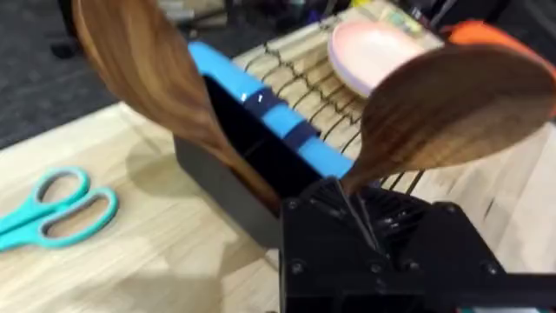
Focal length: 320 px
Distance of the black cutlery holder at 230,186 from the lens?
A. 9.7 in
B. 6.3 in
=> A
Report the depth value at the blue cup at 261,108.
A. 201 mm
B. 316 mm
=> B
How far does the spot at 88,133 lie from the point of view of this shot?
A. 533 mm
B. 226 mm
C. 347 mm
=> C
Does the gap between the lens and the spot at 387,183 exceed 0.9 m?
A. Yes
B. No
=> B
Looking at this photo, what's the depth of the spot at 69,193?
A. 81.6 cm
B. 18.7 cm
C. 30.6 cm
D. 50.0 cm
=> C
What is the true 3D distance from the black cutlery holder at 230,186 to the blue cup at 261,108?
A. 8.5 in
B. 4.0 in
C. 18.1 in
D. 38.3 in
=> B
